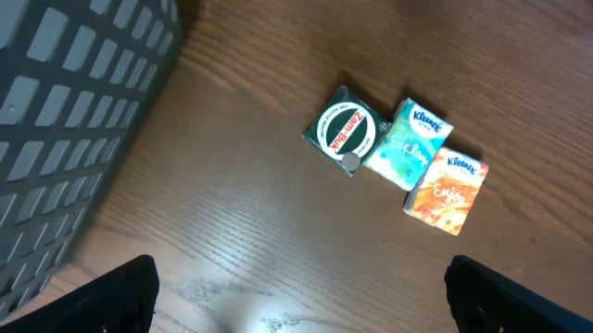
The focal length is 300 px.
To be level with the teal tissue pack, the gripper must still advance 18 centimeters.
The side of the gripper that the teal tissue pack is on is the right.
